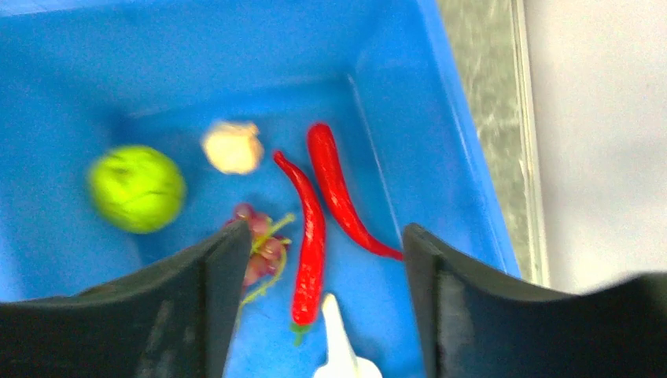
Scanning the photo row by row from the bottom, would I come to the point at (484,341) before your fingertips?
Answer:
yes
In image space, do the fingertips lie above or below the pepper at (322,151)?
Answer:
below
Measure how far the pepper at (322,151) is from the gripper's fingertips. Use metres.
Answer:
~0.184 metres
